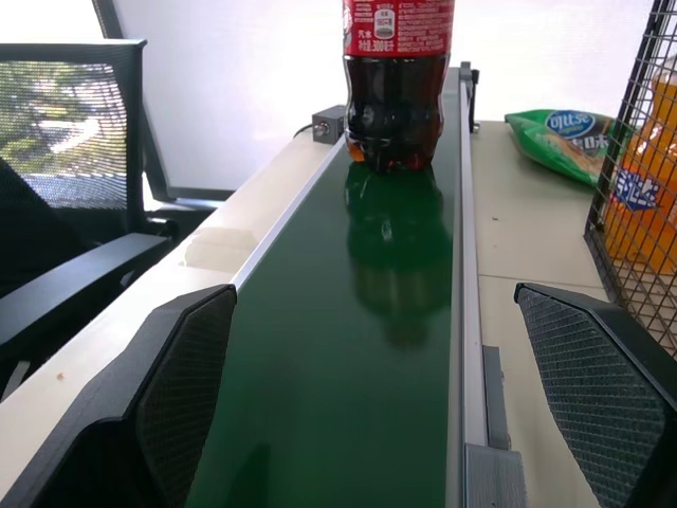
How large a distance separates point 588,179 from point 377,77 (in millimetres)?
252

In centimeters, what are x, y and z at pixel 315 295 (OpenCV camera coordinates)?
(-0.7, 1.4, 15.0)

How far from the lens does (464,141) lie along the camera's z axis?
304mm

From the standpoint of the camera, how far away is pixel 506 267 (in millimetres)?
292

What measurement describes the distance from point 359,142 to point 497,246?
0.136m

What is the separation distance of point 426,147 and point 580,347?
0.655 ft

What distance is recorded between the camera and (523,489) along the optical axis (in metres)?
0.092

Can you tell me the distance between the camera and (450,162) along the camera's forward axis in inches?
10.61

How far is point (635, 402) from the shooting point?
62 millimetres

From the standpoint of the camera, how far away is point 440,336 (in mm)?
136

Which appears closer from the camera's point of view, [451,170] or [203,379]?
[203,379]

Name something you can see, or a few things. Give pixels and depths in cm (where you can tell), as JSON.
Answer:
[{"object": "bottle", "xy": [397, 79], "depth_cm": 23.2}, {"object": "black chair", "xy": [74, 139]}]

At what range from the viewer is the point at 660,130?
241 millimetres

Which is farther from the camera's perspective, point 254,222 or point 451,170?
point 254,222

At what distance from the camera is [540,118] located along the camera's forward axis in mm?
486

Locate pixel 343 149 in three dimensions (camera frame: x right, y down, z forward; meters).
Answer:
(0.005, -0.078, 0.306)

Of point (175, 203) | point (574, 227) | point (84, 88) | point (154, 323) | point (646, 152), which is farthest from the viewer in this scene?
point (175, 203)

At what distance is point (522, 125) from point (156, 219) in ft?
1.886
